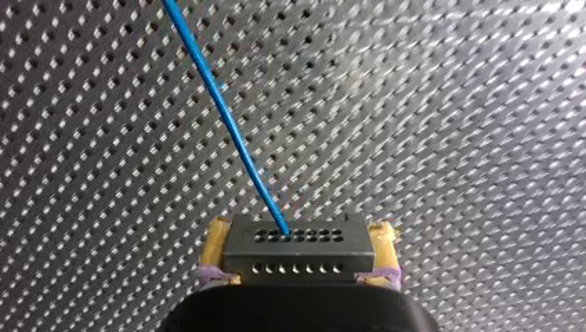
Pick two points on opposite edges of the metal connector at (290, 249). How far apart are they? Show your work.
Actual size ≈ 4.1 cm
Edges: (223, 249), (372, 249)
Apparent size = 372 - 223 = 149 px
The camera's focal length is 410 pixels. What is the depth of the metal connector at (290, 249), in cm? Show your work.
Depth = focal length · actual size / apparent size = 410 · 4.1 / 149 = 11.3 cm
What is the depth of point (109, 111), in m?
0.349
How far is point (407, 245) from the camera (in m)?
0.427
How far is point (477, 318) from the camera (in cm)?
47.5
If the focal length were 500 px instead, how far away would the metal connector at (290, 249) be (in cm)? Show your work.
Depth = focal length · actual size / apparent size = 500 · 4.1 / 149 = 13.8 cm
